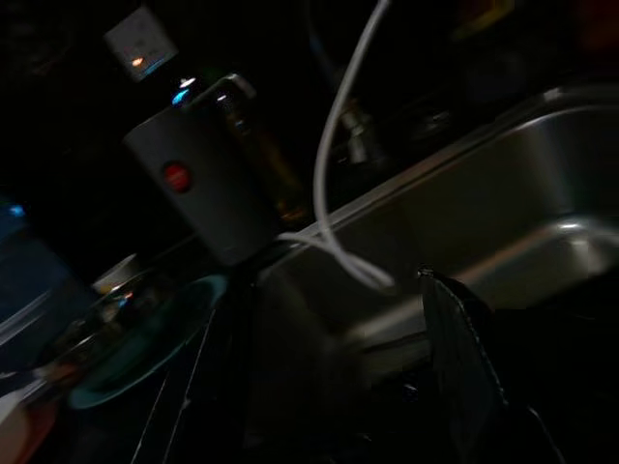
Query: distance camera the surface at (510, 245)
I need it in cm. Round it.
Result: 50 cm
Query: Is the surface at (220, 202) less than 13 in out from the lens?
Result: no
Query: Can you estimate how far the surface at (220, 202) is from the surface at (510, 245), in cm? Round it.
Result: 39 cm
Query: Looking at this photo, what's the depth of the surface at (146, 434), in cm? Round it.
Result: 6 cm
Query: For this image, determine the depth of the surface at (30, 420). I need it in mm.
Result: 394 mm
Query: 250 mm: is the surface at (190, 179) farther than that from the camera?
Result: yes
